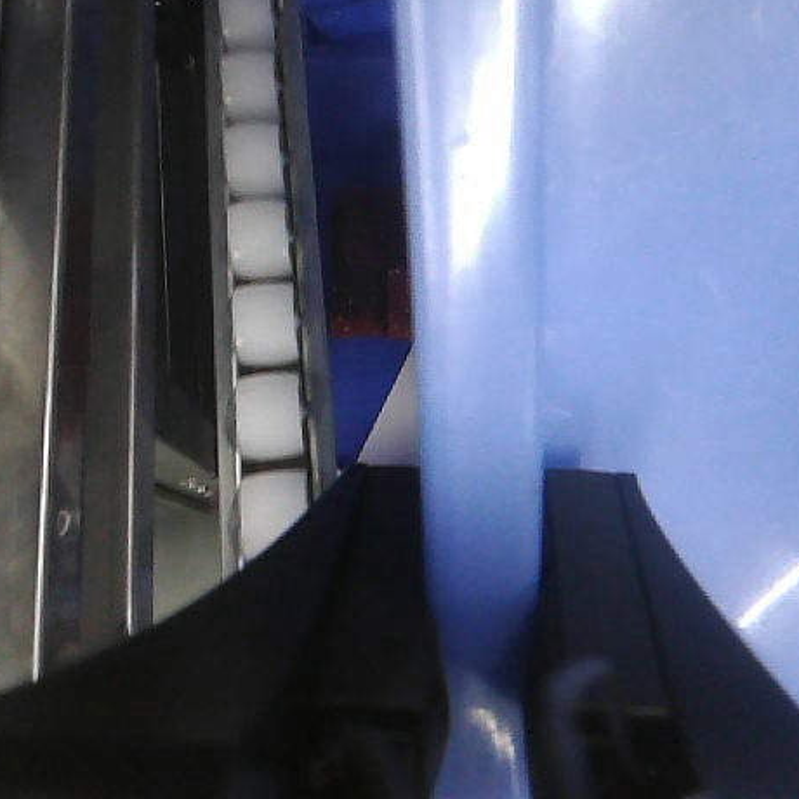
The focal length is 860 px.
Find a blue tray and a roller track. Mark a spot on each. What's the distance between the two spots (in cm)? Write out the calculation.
Blue tray: at (772, 313), depth ~ 15.9 cm
Roller track: at (268, 313), depth ~ 32.8 cm
Difference across the image ~ 13.2 cm
Depth difference = 32.8 - 15.9 = 16.9 cm
Straight-line distance = sqrt(difference across the image**2 + depth difference**2) = sqrt(13.2**2 + 16.9**2) = 21.4 cm
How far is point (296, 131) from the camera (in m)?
0.36
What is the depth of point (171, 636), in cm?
7.2
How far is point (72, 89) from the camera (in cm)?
34.3
